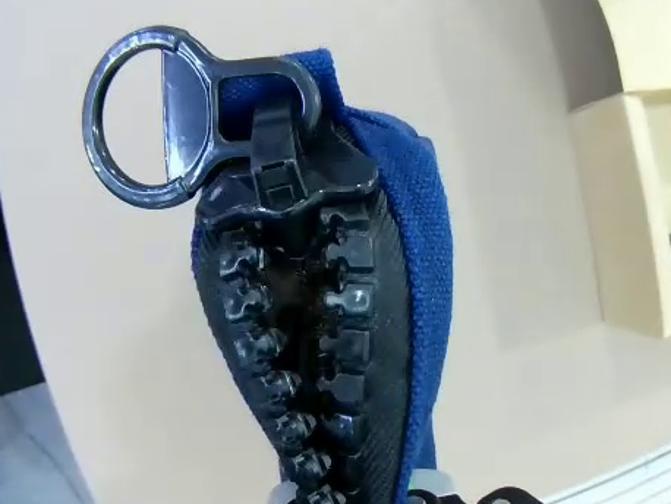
How far does the camera sit from the surface at (79, 409) (cm)? A rough figure will do. Answer in a sentence.
It's about 37cm away.
what is distance of the surface at (223, 472) to the camera
Answer in cm. A rough figure will do. Answer in a sentence.
That's 39cm.
camera to the surface at (500, 421) distance pls
Answer in cm. A rough figure will do. Tell me briefly.
Maybe 41cm.
Determine whether the surface at (513, 185) is positioned farther from the camera than the surface at (336, 232).
yes
distance camera the surface at (323, 498)
Answer in cm. A rough figure will do. Answer in a sentence.
That's 8cm.
Depth reading at the surface at (236, 469) (cm)? A rough figure will do. Tell me briefly.
39cm or so.
Can you measure the surface at (336, 232) to the surface at (236, 469) (cm)? A rough figure will do. Tell me briefly.
Somewhere around 36cm.
